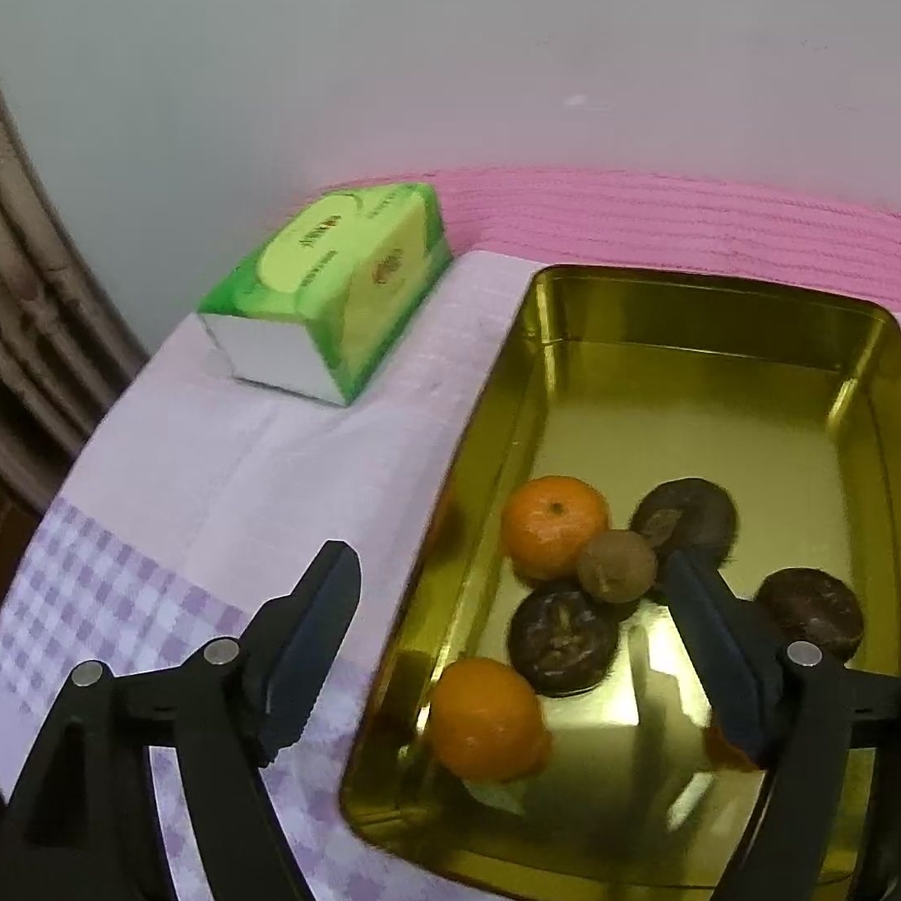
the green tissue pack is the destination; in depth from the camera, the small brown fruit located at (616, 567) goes farther
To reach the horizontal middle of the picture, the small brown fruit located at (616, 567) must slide left.
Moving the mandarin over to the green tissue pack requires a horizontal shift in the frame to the left.
